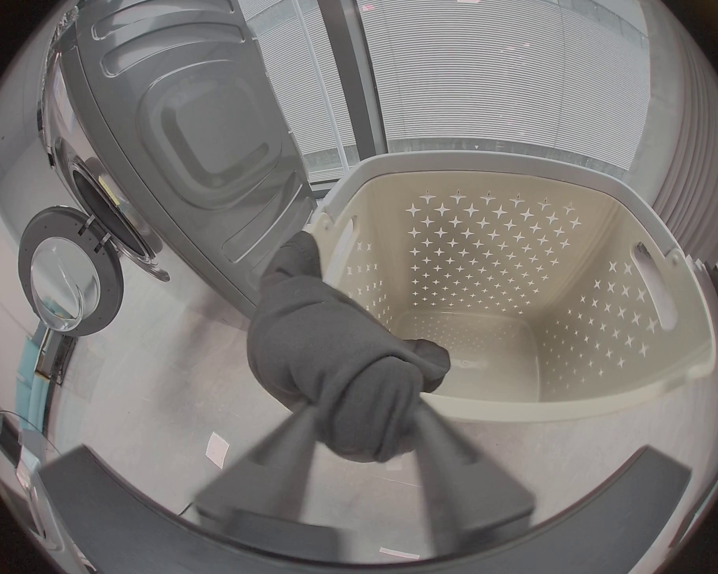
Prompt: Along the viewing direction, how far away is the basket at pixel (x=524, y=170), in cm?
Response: Its depth is about 18.1 cm.

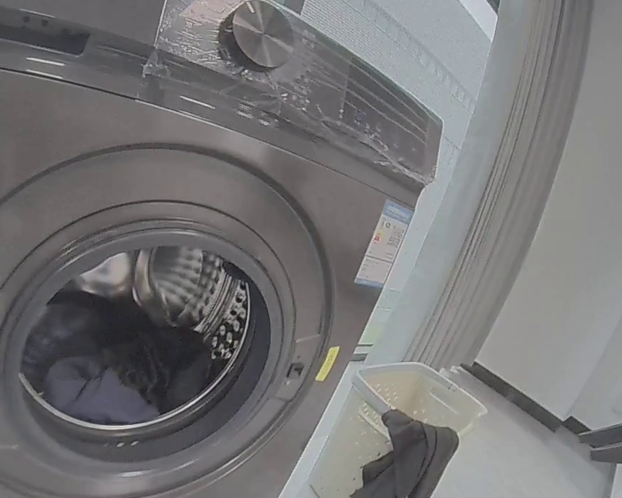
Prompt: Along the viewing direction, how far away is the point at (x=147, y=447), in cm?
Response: Its depth is about 40.8 cm.

